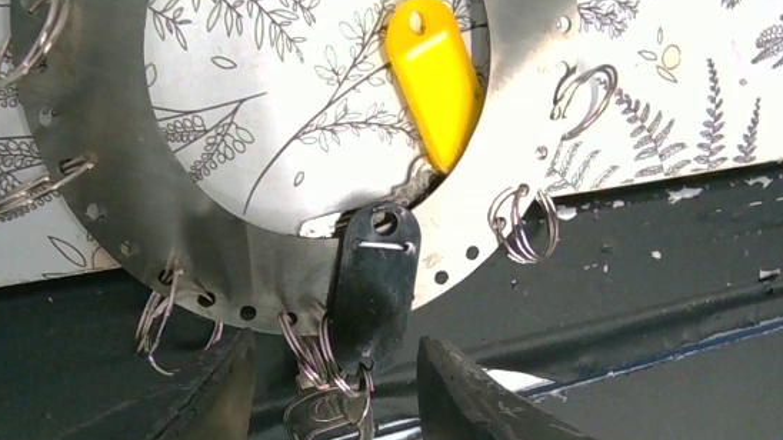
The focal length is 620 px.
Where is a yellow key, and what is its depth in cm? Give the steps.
Pixel: (425, 45)
Opposite edges: (407, 0), (463, 148)
Span in the image = √((463 − 407)² + (148 − 0)²) = 158 px
Actual span ≈ 4.1 cm
Distance from the camera = focal length × actual span / span in the image = 620 × 4.1 / 158 = 16.1 cm
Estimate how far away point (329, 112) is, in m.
0.16
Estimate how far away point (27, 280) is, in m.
0.14
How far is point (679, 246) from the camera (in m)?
0.21
